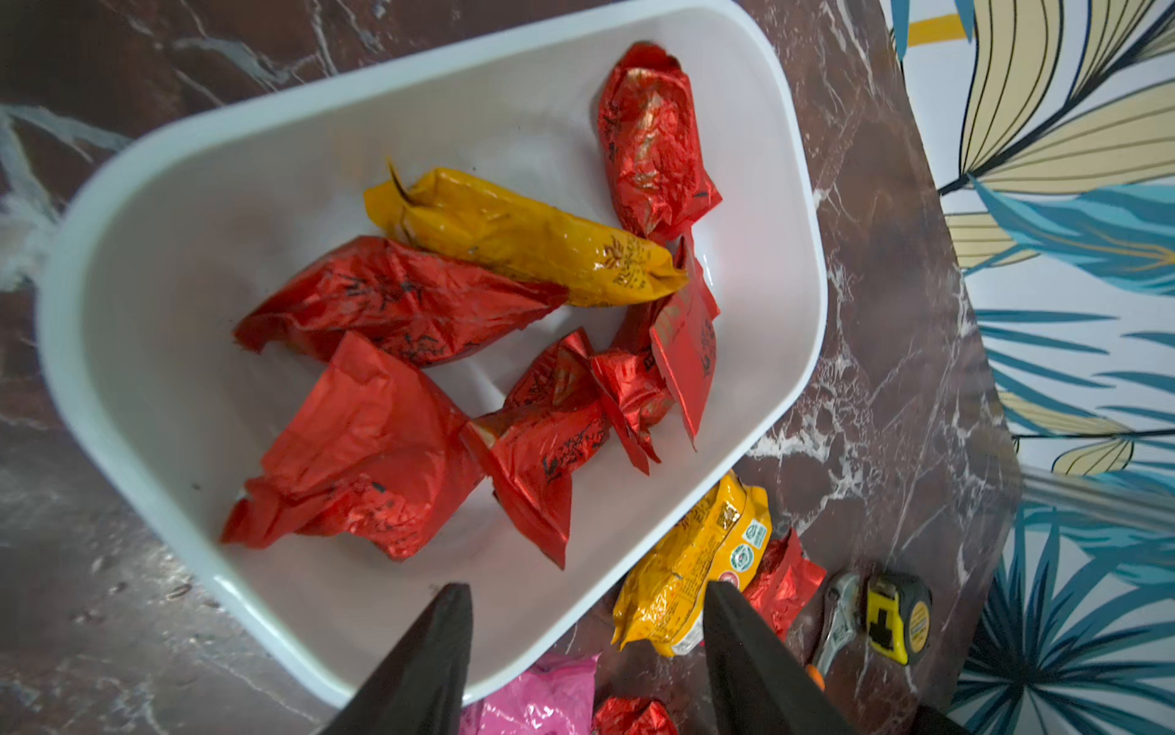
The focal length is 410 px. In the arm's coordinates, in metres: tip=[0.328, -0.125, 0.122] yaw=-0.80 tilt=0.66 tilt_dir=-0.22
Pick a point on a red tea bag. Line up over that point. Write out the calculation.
Red tea bag: pixel (426, 304)
Going straight down, the gripper lands at: (505, 513)
Gap right in the image: about -0.019 m
Gap up in the image: about 0.063 m
Image right, in the arm's axes = (cos(yaw), sin(yaw)) = (cos(-0.80), sin(-0.80)) = (0.697, -0.717)
Image up, in the arm's axes = (-sin(yaw), cos(yaw)) = (0.717, 0.697)
Move = gap right * image right + gap up * image up = -0.019 * (0.697, -0.717) + 0.063 * (0.717, 0.697) = (0.032, 0.058) m
New position = tip + move = (0.328, -0.125) + (0.032, 0.058) = (0.360, -0.067) m
Distance to move = sqrt(0.032^2 + 0.058^2) = 0.066 m
Lined up before the move (within 0.02 m)? 0.066 >= 0.02, so no
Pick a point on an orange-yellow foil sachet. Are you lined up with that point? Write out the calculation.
Orange-yellow foil sachet: pixel (459, 218)
Going straight down, the gripper lands at: (505, 513)
Gap right in the image: about -0.013 m
Gap up in the image: about 0.086 m
Image right, in the arm's axes = (cos(yaw), sin(yaw)) = (cos(-0.80), sin(-0.80)) = (0.697, -0.717)
Image up, in the arm's axes = (-sin(yaw), cos(yaw)) = (0.717, 0.697)
Move = gap right * image right + gap up * image up = -0.013 * (0.697, -0.717) + 0.086 * (0.717, 0.697) = (0.053, 0.069) m
New position = tip + move = (0.328, -0.125) + (0.053, 0.069) = (0.381, -0.056) m
Distance to move = sqrt(0.053^2 + 0.069^2) = 0.087 m
Lined up (within 0.02 m)? 0.087 >= 0.02, so no
